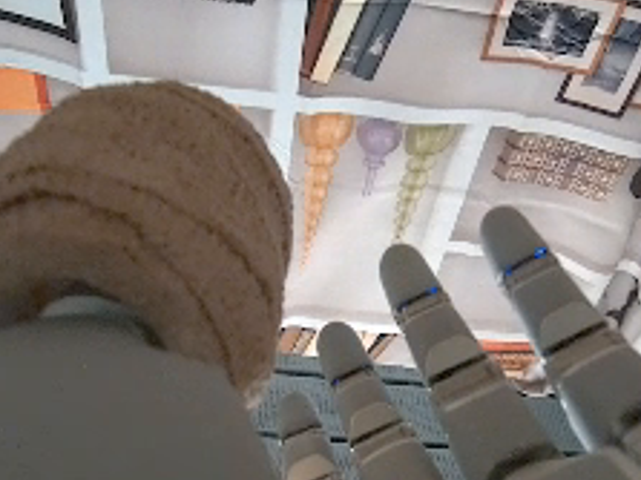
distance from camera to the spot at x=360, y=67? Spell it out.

sixty-six centimetres

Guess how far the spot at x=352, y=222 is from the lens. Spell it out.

seventy-eight centimetres

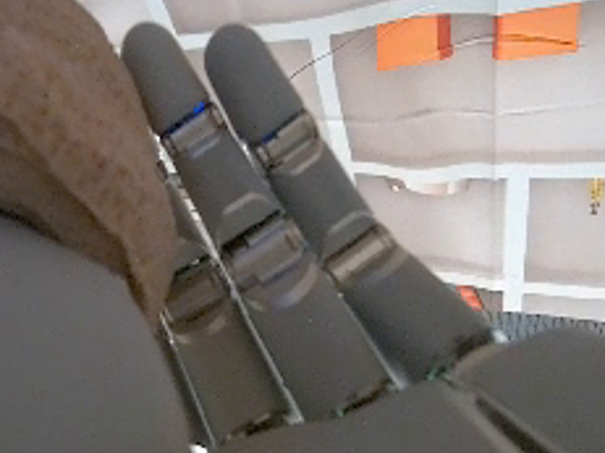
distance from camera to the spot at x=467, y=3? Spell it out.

fifty-six centimetres

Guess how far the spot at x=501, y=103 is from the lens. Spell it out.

sixty-one centimetres

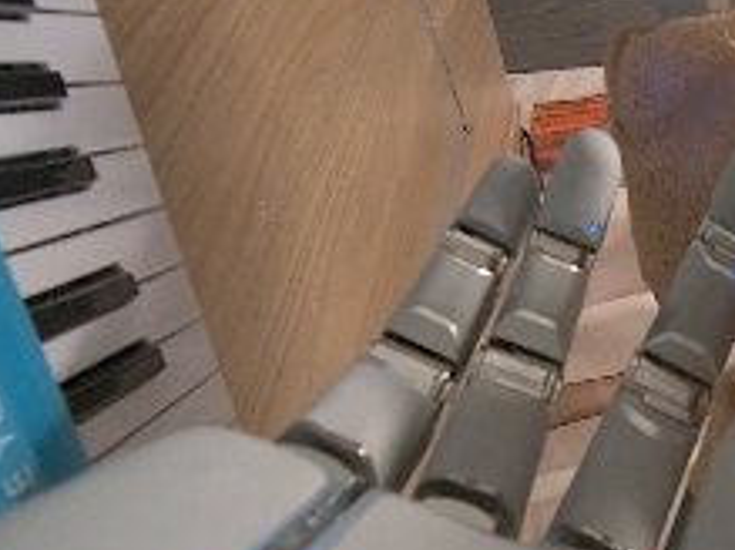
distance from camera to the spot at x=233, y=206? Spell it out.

thirty-six centimetres

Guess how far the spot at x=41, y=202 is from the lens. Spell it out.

twenty-two centimetres

